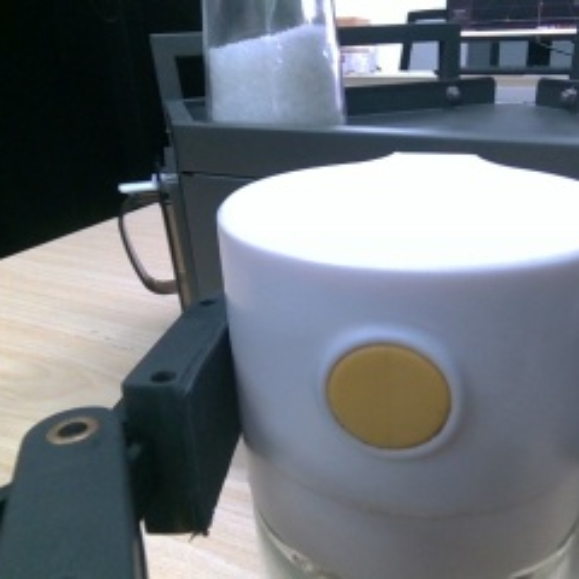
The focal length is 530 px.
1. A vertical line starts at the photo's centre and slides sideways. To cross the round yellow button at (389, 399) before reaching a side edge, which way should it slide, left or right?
right
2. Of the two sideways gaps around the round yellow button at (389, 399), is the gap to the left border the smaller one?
no
